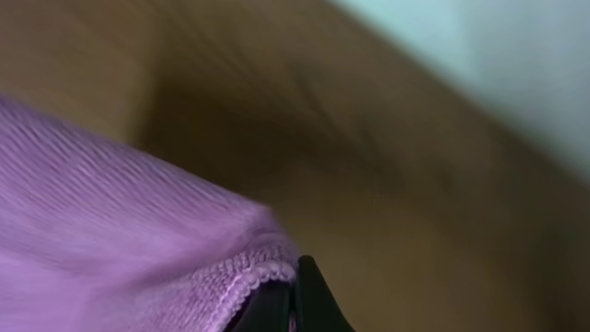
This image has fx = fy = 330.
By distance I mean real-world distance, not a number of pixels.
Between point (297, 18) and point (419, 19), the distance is 140 mm.
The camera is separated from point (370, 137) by 363 mm.
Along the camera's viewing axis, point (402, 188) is 355 mm out.
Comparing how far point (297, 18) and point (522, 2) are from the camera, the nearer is point (522, 2).
